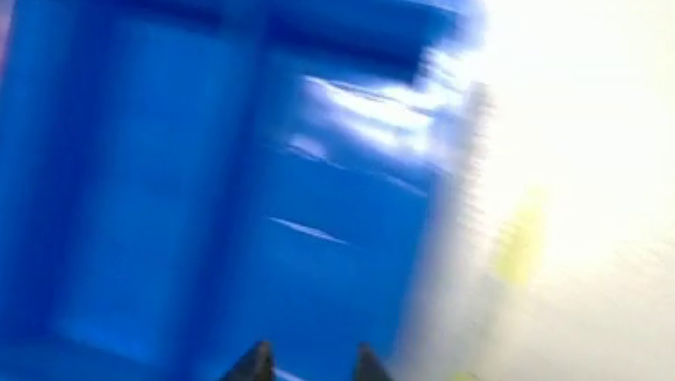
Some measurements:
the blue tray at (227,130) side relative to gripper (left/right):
left
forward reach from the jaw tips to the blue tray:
7.6 in
